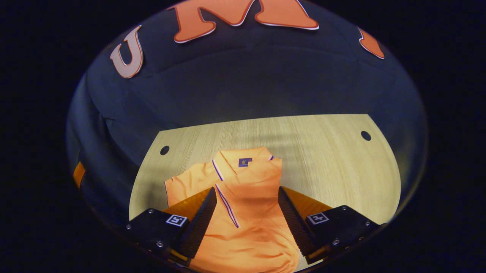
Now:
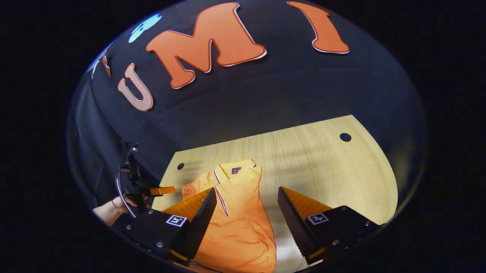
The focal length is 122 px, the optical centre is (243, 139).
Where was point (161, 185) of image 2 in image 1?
[140, 173]
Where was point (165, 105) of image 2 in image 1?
[157, 67]
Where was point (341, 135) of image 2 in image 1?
[362, 132]
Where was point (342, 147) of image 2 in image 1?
[364, 145]
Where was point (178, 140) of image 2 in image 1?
[164, 115]
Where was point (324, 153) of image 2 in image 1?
[347, 149]
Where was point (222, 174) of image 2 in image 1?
[224, 165]
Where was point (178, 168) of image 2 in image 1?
[162, 152]
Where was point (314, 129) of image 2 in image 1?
[335, 122]
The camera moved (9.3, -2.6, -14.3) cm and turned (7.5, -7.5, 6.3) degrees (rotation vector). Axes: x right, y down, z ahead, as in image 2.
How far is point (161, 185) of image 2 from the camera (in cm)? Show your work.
Same point in image 1: (140, 173)
Lens distortion: too large to triangulate
Estimated depth ~ 57.6 cm
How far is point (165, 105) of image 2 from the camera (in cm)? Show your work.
Same point in image 1: (157, 67)
Lens distortion: too large to triangulate
Estimated depth ~ 46.6 cm
